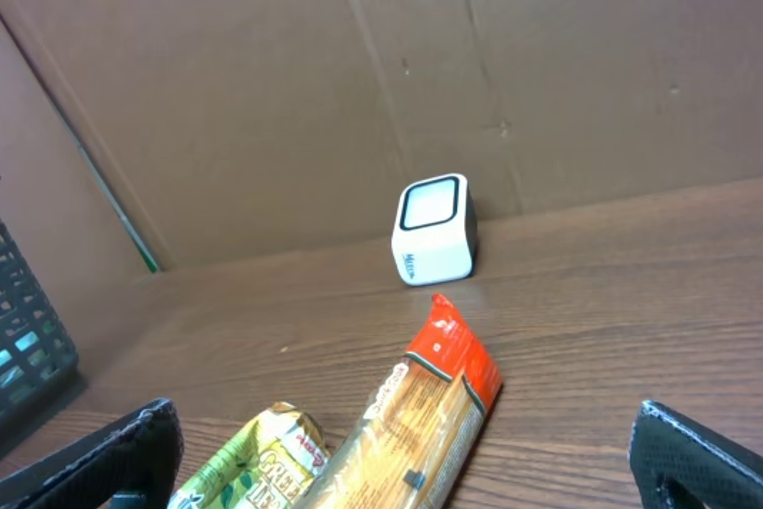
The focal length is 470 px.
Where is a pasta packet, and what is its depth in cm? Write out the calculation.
Position in the image: (395, 466)
Edge pixels: (368, 404), (461, 466)
Span in the image = √((461 − 368)² + (466 − 404)²) = 112 px
Physical span ≈ 7.0 cm
Distance from the camera = focal length × physical span ÷ span in the image = 470 × 7.0 ÷ 112 = 29.4 cm
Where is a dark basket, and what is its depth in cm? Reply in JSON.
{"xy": [13, 349], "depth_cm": 52.4}
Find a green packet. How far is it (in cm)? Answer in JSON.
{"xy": [260, 471], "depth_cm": 31.3}
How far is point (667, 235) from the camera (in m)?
0.470
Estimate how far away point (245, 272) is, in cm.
81.5
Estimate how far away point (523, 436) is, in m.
0.313
